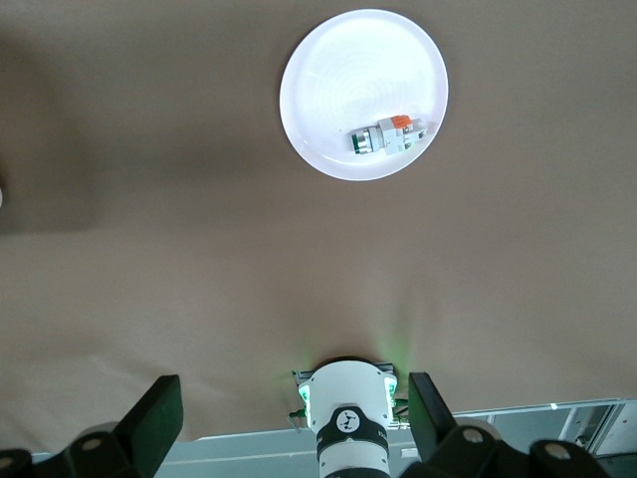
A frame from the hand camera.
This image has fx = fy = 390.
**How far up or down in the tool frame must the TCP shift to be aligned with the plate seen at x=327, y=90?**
Up: 19.5 centimeters

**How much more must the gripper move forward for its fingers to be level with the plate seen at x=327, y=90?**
Roughly 28.7 centimeters

